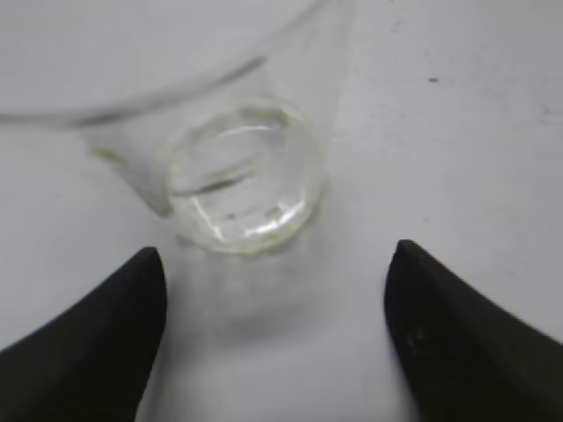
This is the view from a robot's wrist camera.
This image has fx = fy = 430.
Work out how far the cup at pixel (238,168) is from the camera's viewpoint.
Depth: 13.7cm.
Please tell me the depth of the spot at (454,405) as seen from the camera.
About 8.6cm from the camera.
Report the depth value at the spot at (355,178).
Approximately 13.2cm.
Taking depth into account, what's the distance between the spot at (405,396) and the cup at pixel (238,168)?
Roughly 7.9cm in a straight line.
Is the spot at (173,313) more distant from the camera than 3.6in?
yep
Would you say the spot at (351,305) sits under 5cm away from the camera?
nope
